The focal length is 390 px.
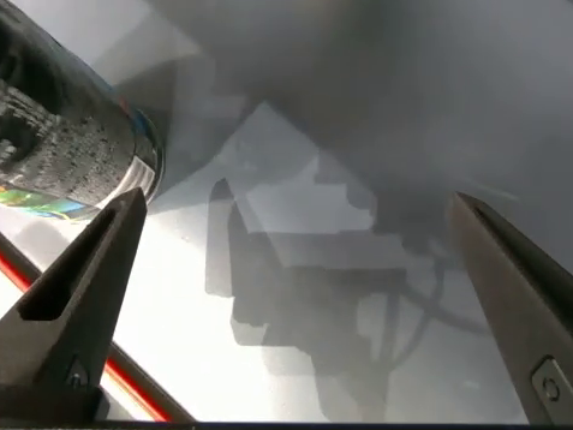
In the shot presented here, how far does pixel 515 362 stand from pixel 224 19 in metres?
0.216

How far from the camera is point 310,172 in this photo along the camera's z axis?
0.213 m

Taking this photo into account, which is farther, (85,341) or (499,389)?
(499,389)

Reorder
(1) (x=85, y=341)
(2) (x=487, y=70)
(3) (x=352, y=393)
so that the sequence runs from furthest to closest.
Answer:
(2) (x=487, y=70), (3) (x=352, y=393), (1) (x=85, y=341)

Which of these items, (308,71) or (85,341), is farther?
(308,71)

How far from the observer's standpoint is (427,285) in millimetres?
208

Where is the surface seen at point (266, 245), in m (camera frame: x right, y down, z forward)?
(-0.011, 0.016, 0.206)

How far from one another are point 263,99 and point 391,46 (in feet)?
0.262

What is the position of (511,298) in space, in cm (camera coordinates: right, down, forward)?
(5.3, 2.0, 9.3)

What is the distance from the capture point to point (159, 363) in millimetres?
194

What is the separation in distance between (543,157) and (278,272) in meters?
0.160

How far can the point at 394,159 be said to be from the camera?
21.7 cm

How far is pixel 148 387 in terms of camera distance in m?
0.191

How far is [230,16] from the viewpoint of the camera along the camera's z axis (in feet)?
0.734

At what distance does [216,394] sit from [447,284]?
5.17 inches

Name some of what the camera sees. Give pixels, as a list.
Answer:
- can (9, 107)

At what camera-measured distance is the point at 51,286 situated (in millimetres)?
81

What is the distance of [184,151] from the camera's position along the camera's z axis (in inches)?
8.29
